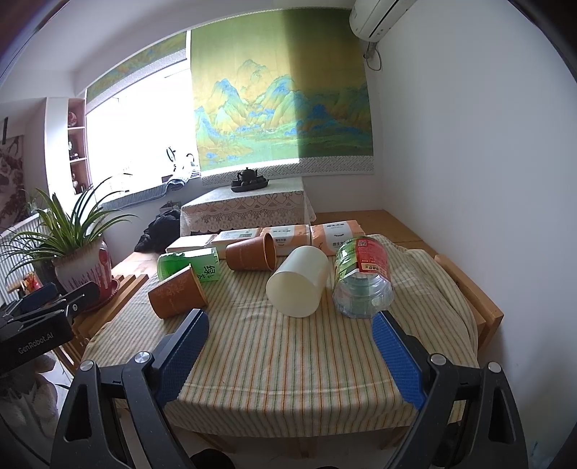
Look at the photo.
Q1. Tell me the depth offset from the point at [338, 378] to the point at [316, 110].
(A) 1.29 m
(B) 0.86 m
A1. (A)

Q2. Give me the range from the camera to the point at [466, 145].
(A) 0.34 m
(B) 0.92 m
(C) 0.66 m
(D) 0.47 m
A2. (C)

Q3. Along the viewing direction, how far away is the point at [321, 157]?
(A) 0.44 m
(B) 0.69 m
(C) 1.66 m
(D) 1.07 m
A3. (C)

Q4. quick q: the point at [436, 177] farther from cam than the point at [365, 141]?
(A) No
(B) Yes
A4. (A)

